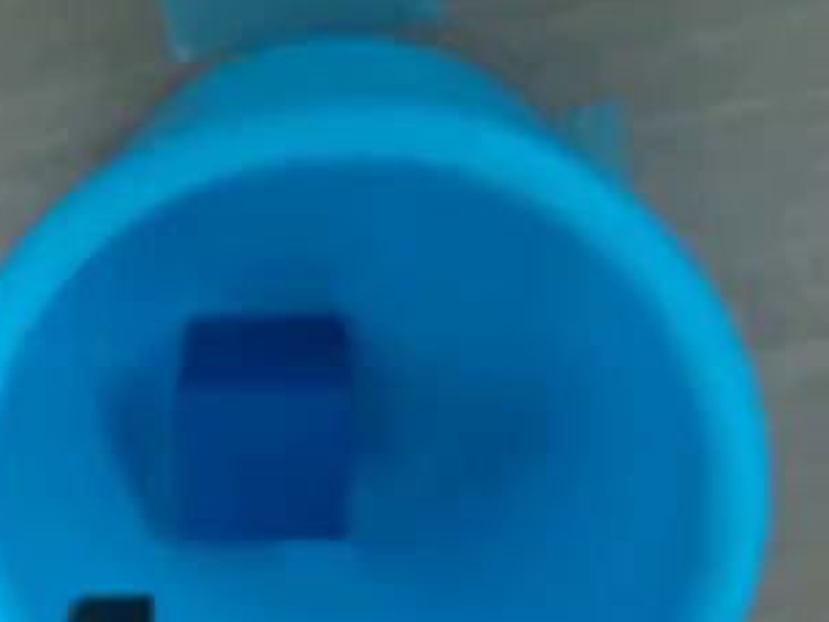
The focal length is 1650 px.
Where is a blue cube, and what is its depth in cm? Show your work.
Pixel: (265, 381)
Edge pixels: (263, 319), (263, 539)
Size in pixels = 539 − 319 = 220 px
Real size ≈ 3.4 cm
Distance = focal length × real size / size in pixels = 1650 × 3.4 / 220 = 25.5 cm
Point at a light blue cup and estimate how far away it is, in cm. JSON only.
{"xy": [553, 550], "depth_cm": 24.9}
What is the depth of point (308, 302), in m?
0.267
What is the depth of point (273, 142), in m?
0.189
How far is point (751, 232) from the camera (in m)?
0.268
